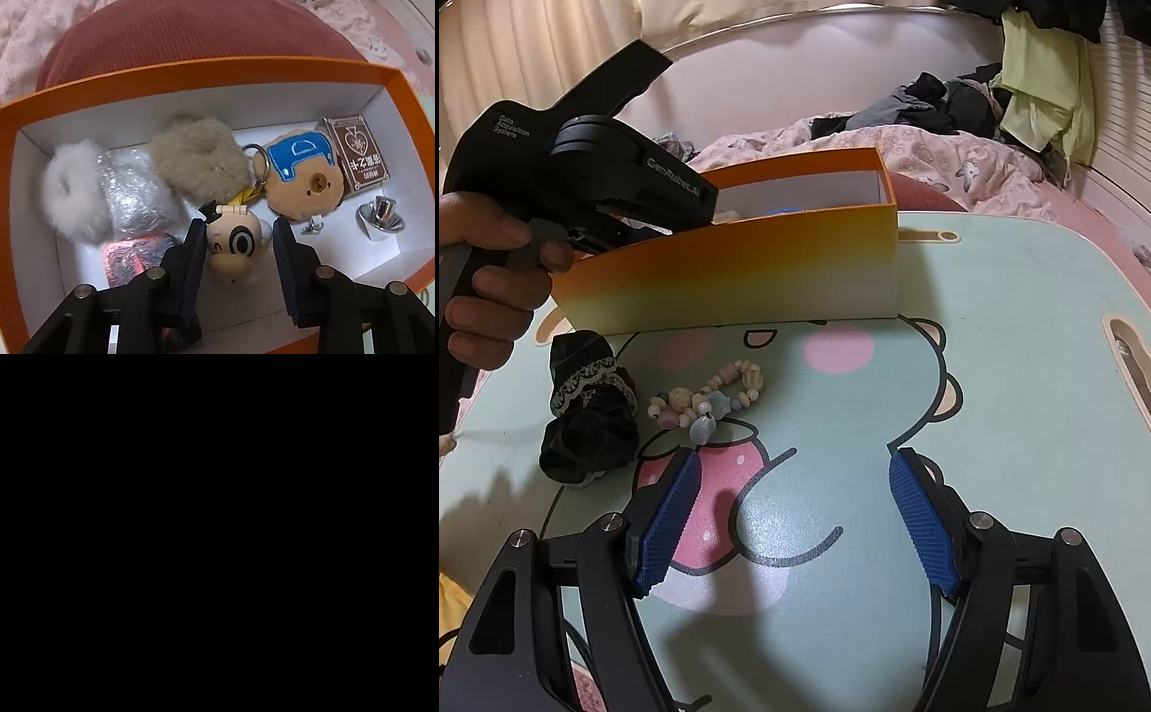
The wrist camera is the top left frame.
[request] please estimate depth for the brown card box @ (x=358, y=152)
[reply] 0.147 m
[request] Say which is nearer to the lens: the open orange box @ (x=200, y=75) or the bear plush keychain @ (x=302, y=176).
[reply] The open orange box
[request] Which is farther away in this picture, the pink quilt @ (x=60, y=9) or the white fluffy scrunchie @ (x=74, y=194)?
[reply] The pink quilt
